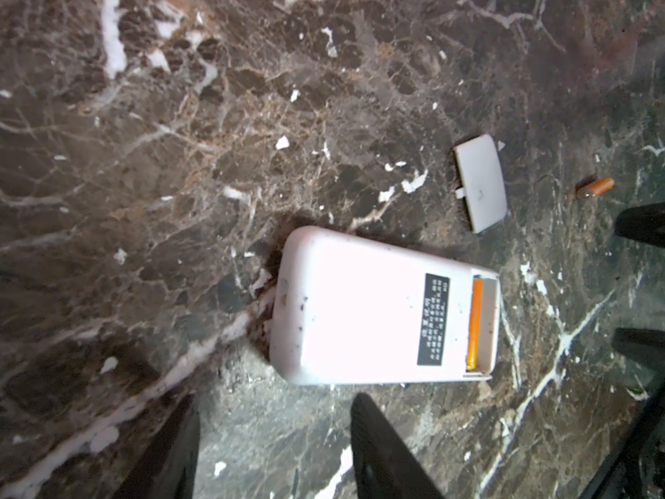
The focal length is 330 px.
1. Guess how far the surface at (392, 273) is from the lens.
about 142 millimetres
2. For this image, determine the depth of the surface at (114, 35).
about 88 millimetres
3. Depth check: which is nearer the camera, the surface at (61, 261) or the surface at (638, 67)?
the surface at (61, 261)
4. How far does the surface at (452, 52) lie from the point of view of this shot?
about 196 millimetres
5. what is distance of the surface at (75, 6) to the camera
about 81 millimetres
